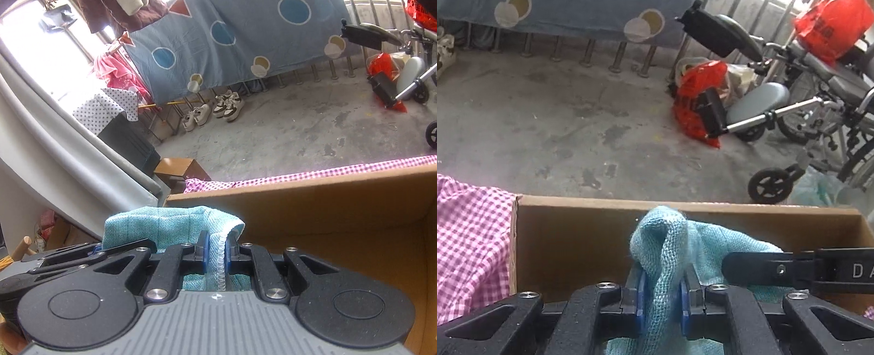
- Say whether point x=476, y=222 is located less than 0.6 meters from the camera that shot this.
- yes
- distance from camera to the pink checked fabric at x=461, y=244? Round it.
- About 0.29 meters.
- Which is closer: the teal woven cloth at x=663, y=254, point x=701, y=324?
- Should be point x=701, y=324.
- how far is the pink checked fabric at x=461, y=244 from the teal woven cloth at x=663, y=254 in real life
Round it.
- Best guess: 0.24 meters.
